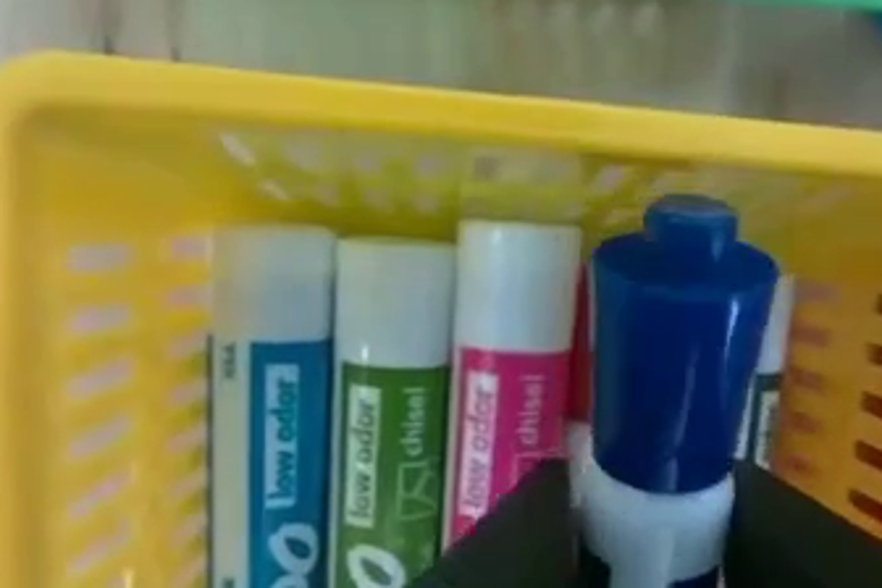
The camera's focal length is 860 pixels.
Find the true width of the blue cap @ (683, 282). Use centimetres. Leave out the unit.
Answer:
1.5
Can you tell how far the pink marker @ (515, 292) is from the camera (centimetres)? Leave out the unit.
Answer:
11.8
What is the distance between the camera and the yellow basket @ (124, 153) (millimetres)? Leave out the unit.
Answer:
92
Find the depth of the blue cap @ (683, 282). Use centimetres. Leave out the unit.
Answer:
7.7
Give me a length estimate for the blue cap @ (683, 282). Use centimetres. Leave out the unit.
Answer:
2.9
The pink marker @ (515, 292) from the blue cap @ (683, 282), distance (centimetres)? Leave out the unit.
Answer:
4.4
